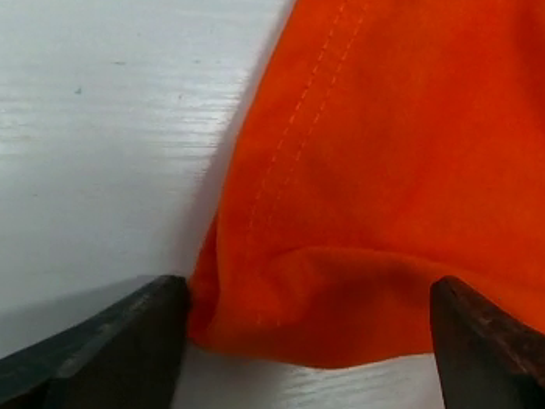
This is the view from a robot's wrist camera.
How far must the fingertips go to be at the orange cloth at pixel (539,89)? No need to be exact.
My estimate: 9 centimetres.

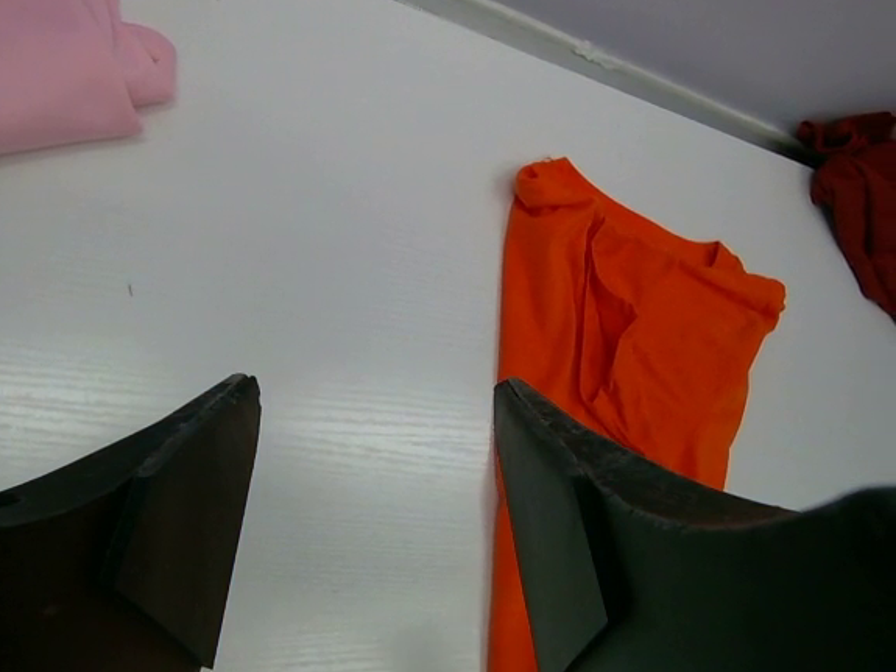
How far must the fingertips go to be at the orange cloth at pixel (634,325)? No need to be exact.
My estimate: 34 centimetres.

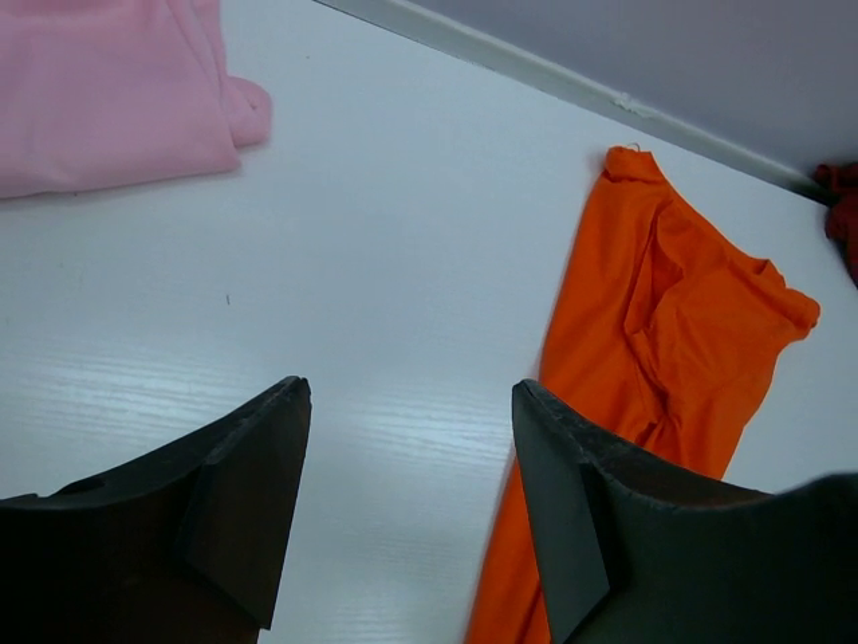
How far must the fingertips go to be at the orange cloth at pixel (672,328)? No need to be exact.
My estimate: 37 centimetres.

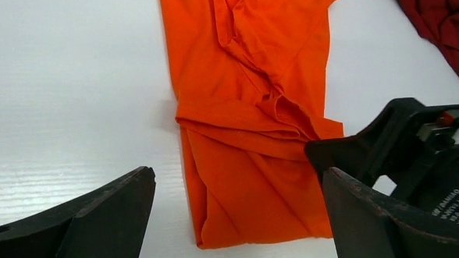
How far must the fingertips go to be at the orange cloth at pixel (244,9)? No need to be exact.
My estimate: 29 centimetres.

